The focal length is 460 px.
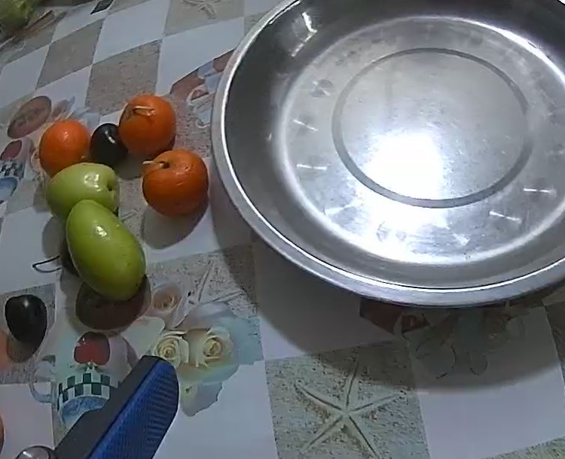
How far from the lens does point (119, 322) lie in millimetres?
246

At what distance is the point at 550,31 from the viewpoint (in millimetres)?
237

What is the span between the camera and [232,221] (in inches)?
9.99

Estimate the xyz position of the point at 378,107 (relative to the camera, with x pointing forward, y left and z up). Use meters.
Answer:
(0.261, -0.055, 0.072)

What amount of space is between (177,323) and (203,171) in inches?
3.22

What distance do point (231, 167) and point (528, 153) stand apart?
159mm

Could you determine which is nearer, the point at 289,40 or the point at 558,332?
the point at 558,332

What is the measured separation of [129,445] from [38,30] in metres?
0.479

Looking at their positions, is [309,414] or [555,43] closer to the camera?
[309,414]

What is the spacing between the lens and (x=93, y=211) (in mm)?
234

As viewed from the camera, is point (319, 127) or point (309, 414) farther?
point (319, 127)

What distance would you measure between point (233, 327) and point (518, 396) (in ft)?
0.458

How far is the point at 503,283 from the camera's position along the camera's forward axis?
170 mm

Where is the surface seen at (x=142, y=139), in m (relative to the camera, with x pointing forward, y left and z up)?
(0.270, 0.087, 0.054)

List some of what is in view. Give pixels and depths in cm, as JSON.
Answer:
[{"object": "patterned table", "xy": [357, 433], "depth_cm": 19.0}]

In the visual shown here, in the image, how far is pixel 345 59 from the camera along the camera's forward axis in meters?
0.282

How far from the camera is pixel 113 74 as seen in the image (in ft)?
1.111

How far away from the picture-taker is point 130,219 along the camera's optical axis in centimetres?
27.5
